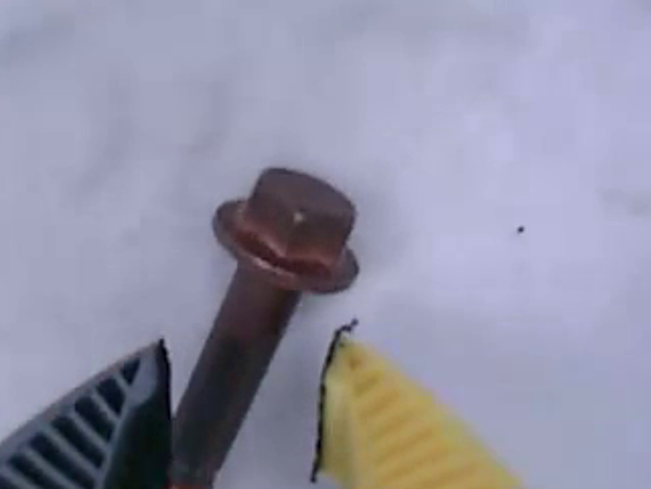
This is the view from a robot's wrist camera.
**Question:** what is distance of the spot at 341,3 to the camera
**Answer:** Depth: 0.129 metres.

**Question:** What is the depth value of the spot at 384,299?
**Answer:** The camera is 0.147 metres from the spot at 384,299.

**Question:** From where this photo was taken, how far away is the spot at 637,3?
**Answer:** 0.137 metres or so.

